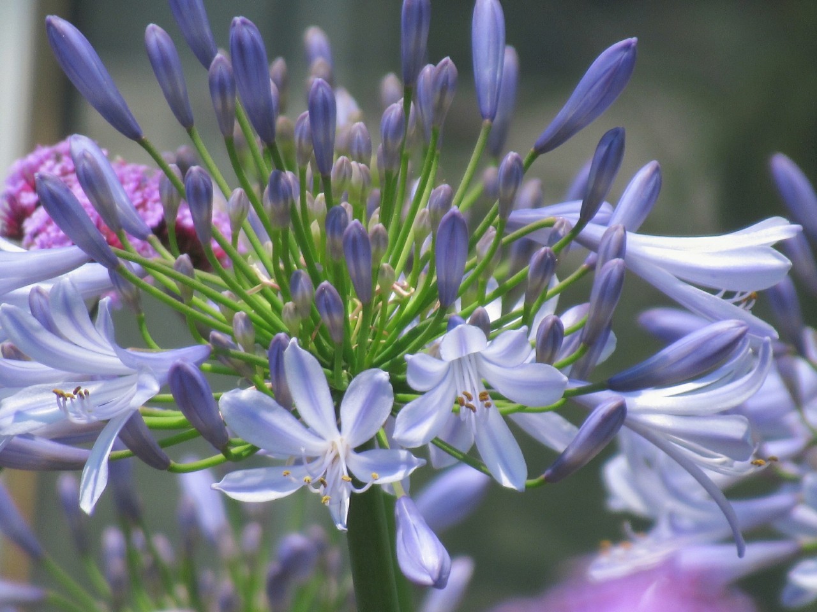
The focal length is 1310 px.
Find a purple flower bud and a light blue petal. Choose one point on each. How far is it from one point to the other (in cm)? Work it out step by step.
Purple flower bud: pixel (684, 357), depth: about 27.8 cm
Light blue petal: pixel (268, 424), depth: about 26.2 cm
Difference in the image plane: about 8.7 cm
Depth difference = 27.8 - 26.2 = 1.6 cm
Total distance = sqrt(difference in the image plane^2 + depth difference^2) = sqrt(8.7^2 + 1.6^2) = 8.8 cm
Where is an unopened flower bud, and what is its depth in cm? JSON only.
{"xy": [253, 78], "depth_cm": 29.4}
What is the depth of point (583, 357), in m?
0.289
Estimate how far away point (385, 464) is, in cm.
26.8
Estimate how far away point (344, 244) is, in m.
0.282
